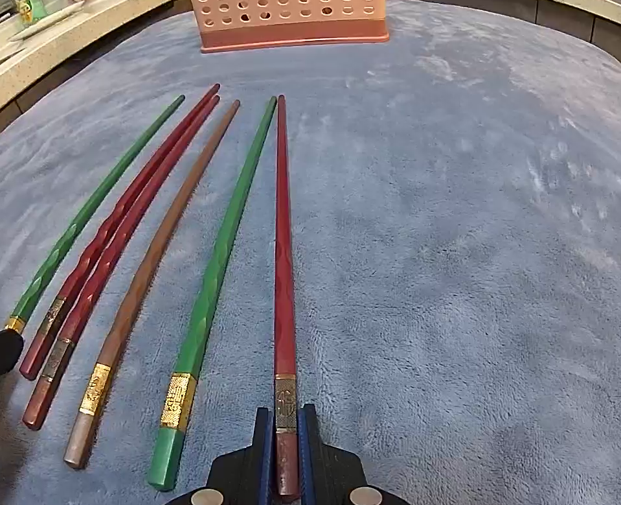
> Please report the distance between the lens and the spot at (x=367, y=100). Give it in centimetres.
approx. 25.4 centimetres
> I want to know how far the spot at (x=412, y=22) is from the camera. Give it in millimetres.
approx. 396 millimetres
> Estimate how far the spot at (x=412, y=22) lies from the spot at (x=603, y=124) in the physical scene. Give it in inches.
approx. 9.7 inches
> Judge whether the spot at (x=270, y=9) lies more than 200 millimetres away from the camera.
yes
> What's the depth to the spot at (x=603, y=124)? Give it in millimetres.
approx. 238 millimetres
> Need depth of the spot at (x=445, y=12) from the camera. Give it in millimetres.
approx. 441 millimetres
